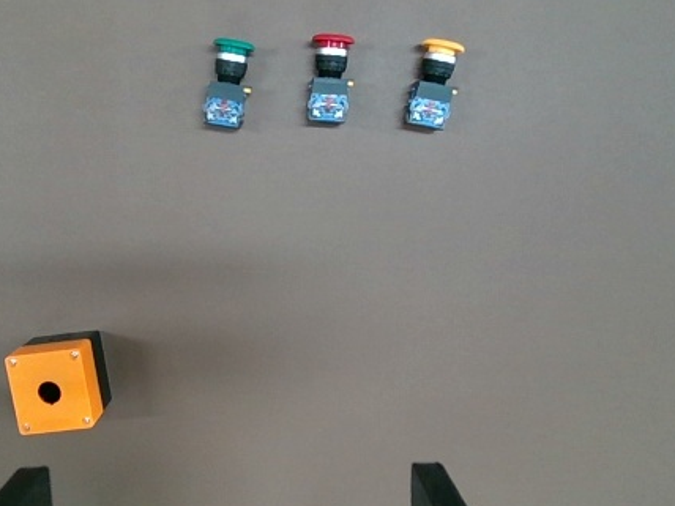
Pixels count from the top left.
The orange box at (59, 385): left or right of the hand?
Left.

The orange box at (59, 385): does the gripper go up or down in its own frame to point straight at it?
Down.

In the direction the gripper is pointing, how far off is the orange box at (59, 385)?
388 millimetres.

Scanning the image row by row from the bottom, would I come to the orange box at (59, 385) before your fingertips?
No.

